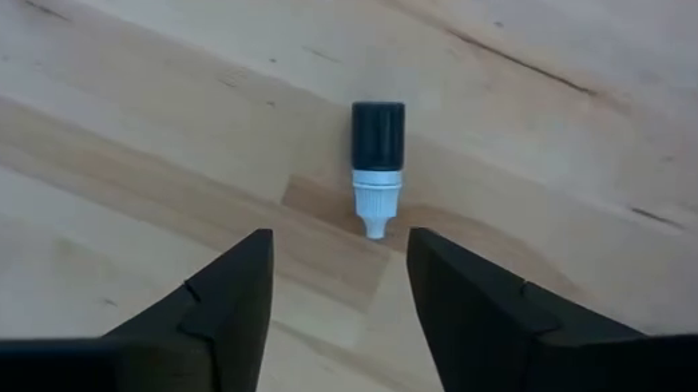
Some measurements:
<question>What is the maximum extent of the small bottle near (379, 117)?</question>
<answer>2 inches</answer>
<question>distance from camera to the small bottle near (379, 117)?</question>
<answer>6 inches</answer>
